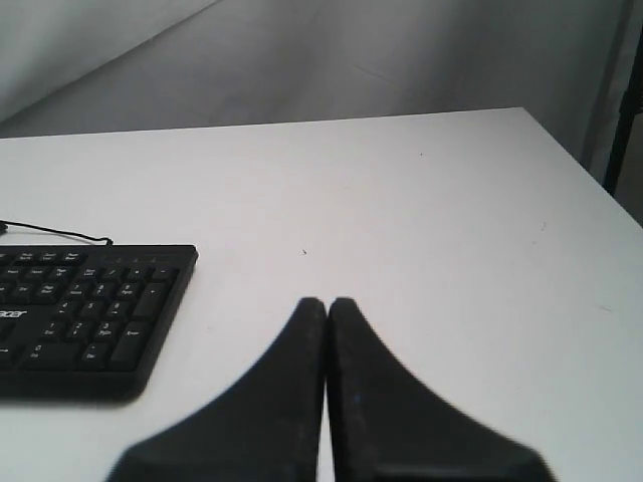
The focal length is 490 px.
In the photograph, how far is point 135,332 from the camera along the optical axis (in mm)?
329

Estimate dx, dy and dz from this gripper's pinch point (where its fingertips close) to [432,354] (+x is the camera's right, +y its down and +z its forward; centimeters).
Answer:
(7.3, 5.6, 21.3)

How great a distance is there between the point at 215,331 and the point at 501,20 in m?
0.728

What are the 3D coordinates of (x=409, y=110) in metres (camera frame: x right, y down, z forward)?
(0.164, -0.206, 0.920)

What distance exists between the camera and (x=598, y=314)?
359 millimetres

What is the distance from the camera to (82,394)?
0.306 m

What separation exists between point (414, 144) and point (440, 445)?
57.9cm

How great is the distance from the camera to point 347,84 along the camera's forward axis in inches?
35.43

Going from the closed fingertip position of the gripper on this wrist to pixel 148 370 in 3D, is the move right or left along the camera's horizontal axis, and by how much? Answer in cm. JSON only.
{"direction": "left", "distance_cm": 11.2}

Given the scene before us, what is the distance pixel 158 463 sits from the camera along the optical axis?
0.166 ft

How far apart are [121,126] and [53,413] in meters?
0.736

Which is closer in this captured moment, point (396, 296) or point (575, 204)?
point (396, 296)

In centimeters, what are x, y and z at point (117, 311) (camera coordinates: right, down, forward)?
(-14.1, 6.2, 34.5)

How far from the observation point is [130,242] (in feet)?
1.503

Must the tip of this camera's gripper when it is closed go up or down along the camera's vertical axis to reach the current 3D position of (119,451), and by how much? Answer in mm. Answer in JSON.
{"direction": "down", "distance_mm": 97}

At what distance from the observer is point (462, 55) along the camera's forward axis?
863mm

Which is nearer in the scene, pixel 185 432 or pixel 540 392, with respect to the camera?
pixel 185 432

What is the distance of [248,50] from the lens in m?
0.875

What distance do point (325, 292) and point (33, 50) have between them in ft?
2.502

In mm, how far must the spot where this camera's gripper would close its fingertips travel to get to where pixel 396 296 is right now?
270

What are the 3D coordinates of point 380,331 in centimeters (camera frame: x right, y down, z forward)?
(4.2, 7.8, 35.2)

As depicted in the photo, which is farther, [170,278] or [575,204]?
[575,204]

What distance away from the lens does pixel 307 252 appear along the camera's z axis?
433 millimetres

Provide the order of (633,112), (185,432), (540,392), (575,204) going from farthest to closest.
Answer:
(633,112) → (575,204) → (540,392) → (185,432)

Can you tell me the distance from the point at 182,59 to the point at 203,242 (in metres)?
0.544

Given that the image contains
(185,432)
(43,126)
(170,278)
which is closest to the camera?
(185,432)
